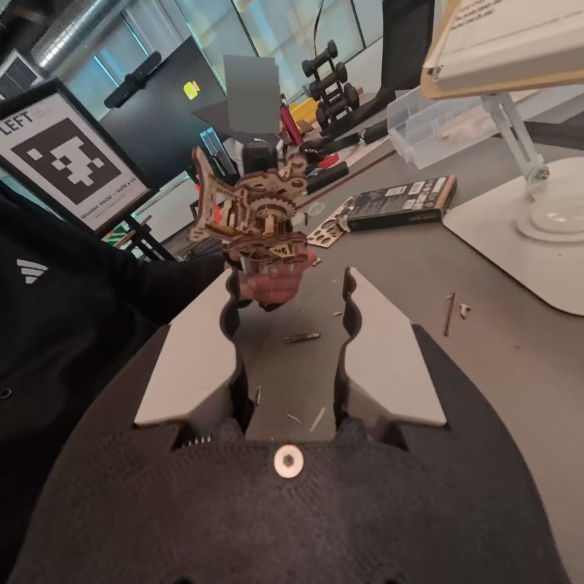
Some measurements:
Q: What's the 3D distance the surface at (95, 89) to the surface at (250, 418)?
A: 604.3 cm
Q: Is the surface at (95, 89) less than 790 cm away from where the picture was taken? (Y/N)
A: Y
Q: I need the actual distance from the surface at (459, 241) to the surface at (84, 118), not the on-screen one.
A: 90.4 cm
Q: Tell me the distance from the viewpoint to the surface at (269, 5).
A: 360.0 cm
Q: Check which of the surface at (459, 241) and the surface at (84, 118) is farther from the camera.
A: the surface at (84, 118)
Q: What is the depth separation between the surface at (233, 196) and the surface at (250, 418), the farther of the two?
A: 12.7 cm
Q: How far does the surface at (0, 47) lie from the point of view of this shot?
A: 310.1 cm
